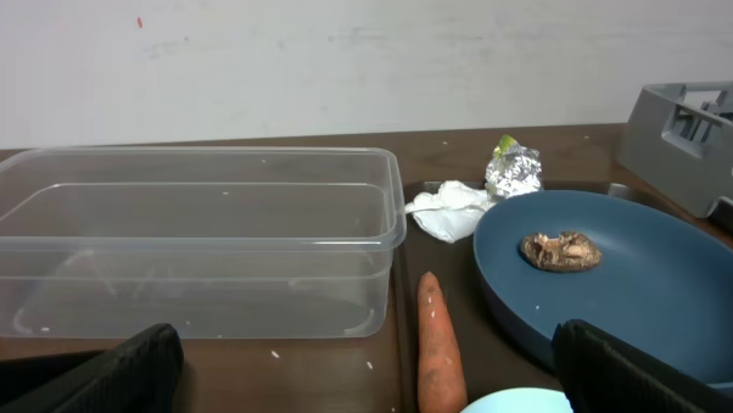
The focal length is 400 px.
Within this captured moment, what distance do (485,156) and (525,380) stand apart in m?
0.346

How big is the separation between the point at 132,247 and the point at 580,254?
1.088 ft

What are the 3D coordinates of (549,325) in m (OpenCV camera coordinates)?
(0.137, 0.089, 0.294)

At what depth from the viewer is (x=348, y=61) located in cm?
55.3

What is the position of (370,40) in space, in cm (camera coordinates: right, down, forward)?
(0.6, -22.8, 54.2)

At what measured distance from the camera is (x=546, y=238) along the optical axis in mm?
351

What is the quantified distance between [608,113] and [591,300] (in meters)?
0.452

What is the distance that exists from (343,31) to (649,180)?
1.426 ft

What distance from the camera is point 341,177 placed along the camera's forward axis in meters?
0.344

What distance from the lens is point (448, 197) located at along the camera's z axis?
0.409 metres

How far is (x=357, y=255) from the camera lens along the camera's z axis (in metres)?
0.239

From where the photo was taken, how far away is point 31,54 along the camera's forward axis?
0.506 metres

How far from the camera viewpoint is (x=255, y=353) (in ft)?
0.913

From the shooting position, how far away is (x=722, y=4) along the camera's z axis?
0.567m

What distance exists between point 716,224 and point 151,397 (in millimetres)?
528

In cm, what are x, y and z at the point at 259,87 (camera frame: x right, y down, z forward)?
(-15.1, -16.9, 55.9)

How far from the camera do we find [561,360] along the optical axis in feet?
0.304

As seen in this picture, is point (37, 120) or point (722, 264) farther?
point (37, 120)

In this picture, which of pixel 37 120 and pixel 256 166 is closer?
pixel 256 166

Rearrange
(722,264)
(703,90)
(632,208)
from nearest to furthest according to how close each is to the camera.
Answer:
(722,264) < (632,208) < (703,90)

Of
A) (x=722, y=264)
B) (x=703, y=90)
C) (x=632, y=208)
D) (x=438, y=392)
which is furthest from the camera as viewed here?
(x=703, y=90)

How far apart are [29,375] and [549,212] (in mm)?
402

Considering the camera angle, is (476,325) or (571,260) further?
(571,260)
